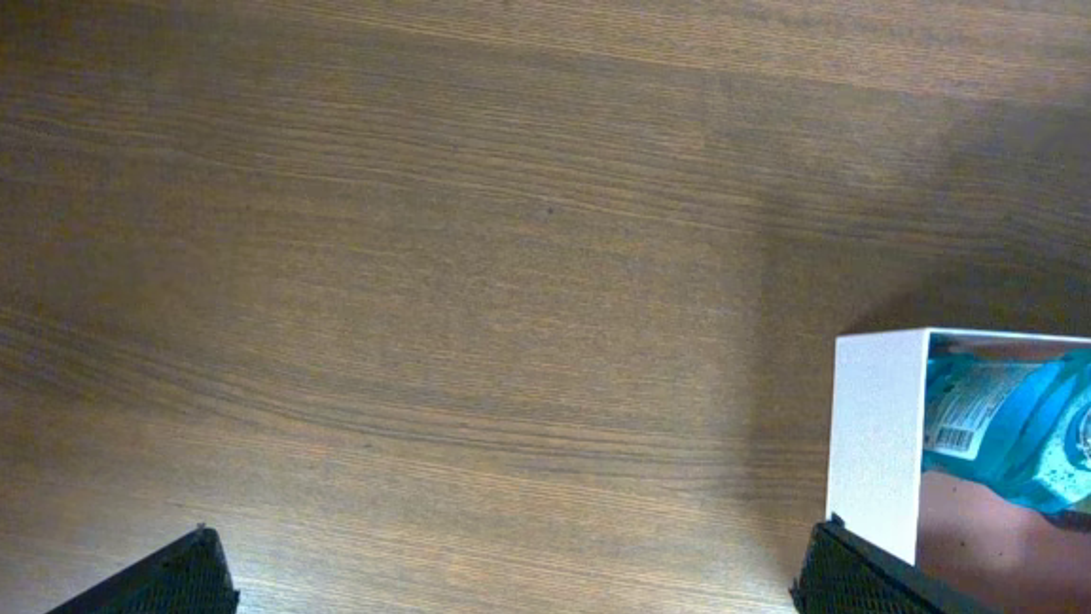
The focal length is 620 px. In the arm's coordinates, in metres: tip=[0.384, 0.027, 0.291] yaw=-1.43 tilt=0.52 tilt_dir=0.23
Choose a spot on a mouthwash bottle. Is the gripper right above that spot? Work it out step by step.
Mouthwash bottle: at (1021, 417)
Spot straight below the gripper: (542, 426)
Gap right in the image ≈ 0.216 m
Gap up in the image ≈ 0.015 m
Image right, in the arm's axes = (cos(yaw), sin(yaw)) = (cos(-1.43), sin(-1.43)) = (0.140, -0.990)
Image up, in the arm's axes = (-sin(yaw), cos(yaw)) = (0.990, 0.140)
Move = gap right · image right + gap up · image up = 0.216 · (0.140, -0.990) + 0.015 · (0.990, 0.140) = (0.045, -0.212) m
Target = tip + move = (0.384, 0.027) + (0.045, -0.212) = (0.429, -0.185) m
Distance to move = √(0.045² + (-0.212)²) = 0.217 m
Lined up (within 0.02 m)? 0.217 ≥ 0.02, so no
